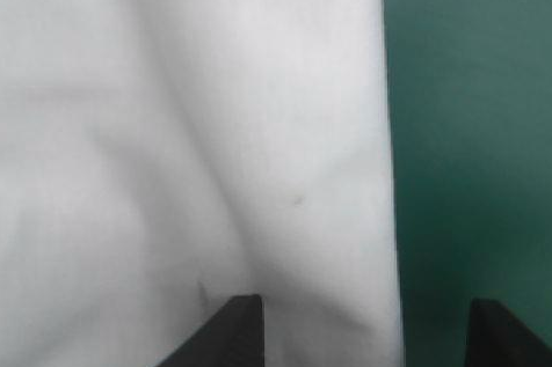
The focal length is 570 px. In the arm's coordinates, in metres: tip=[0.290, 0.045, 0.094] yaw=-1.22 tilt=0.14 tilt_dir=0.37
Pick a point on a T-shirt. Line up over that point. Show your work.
T-shirt: at (175, 146)
Spot straight below the gripper: (364, 334)
Offset right in the picture ≈ -0.042 m
Offset up in the picture ≈ 0.039 m
Picture right, in the arm's axes = (cos(yaw), sin(yaw)) = (cos(-1.22), sin(-1.22)) = (0.344, -0.939)
Picture up, in the arm's axes = (-sin(yaw), cos(yaw)) = (0.939, 0.344)
Move = offset right * picture right + offset up * picture up = -0.042 * (0.344, -0.939) + 0.039 * (0.939, 0.344) = (0.022, 0.053) m
New position = tip + move = (0.290, 0.045) + (0.022, 0.053) = (0.312, 0.098) m
Length of the move = sqrt(0.022^2 + 0.053^2) = 0.057 m
Lined up already (within 0.02 m)? 0.057 >= 0.02, so no
